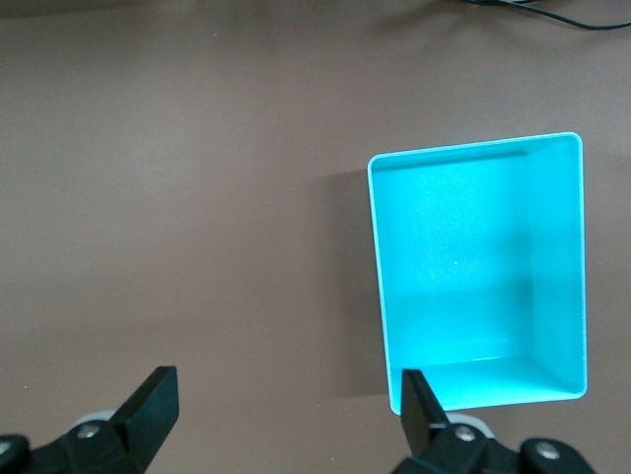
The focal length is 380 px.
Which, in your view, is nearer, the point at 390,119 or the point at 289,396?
the point at 390,119

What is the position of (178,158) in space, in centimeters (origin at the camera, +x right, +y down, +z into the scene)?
(-19.7, -11.3, 53.8)

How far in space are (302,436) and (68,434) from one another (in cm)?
55.1

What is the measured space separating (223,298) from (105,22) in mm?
416

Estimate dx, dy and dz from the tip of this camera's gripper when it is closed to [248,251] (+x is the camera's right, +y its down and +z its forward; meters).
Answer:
(-0.089, -0.041, 0.390)

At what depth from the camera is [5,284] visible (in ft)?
1.871

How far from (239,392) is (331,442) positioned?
6.47 inches

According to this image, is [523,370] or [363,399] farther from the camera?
[363,399]

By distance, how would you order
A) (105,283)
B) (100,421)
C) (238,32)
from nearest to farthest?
(100,421) → (238,32) → (105,283)

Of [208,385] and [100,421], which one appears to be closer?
[100,421]

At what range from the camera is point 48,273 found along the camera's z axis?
1.858ft

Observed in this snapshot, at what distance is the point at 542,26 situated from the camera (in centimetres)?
50.2

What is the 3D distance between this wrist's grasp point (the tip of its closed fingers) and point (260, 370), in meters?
0.443

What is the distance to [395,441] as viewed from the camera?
0.587 m

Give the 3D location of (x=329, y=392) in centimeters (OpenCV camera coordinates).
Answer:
(1.8, 23.4, 57.9)

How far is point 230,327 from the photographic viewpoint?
56.9 cm

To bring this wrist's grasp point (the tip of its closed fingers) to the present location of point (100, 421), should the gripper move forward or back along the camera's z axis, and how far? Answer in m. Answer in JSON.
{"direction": "back", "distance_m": 0.053}

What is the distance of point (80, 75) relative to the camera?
1.730 ft

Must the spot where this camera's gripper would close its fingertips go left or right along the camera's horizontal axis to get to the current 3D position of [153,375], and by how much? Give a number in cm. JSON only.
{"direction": "left", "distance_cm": 5.0}

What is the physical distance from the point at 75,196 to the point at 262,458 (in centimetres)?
48.9

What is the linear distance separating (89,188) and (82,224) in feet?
0.180

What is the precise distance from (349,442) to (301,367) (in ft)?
0.472

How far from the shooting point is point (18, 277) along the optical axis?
0.568m

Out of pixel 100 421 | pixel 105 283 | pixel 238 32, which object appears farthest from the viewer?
pixel 105 283

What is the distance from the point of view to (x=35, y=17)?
20.43 inches

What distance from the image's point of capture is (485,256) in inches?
21.37

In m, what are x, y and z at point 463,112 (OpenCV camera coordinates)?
(0.200, -0.173, 0.519)
